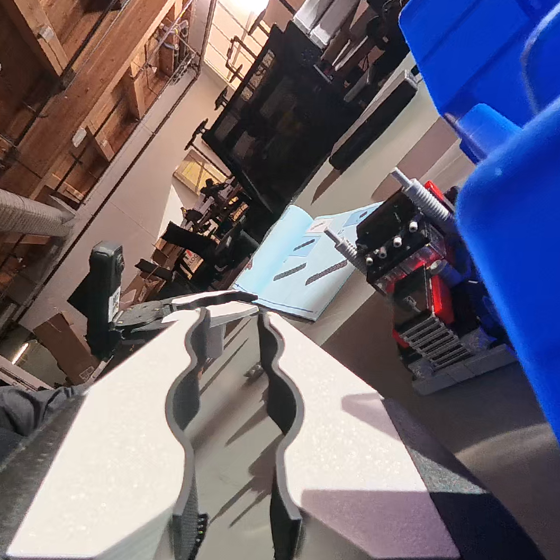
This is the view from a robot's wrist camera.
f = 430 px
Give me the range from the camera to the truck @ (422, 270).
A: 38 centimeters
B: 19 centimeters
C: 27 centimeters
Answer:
B: 19 centimeters
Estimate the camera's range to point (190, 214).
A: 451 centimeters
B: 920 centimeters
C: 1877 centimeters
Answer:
A: 451 centimeters
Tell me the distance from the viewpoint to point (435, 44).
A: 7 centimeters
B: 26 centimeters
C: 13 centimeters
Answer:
B: 26 centimeters
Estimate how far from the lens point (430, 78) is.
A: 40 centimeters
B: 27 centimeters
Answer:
B: 27 centimeters
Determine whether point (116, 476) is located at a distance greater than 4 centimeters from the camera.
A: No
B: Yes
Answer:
B: Yes
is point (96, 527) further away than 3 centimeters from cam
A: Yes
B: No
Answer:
A: Yes
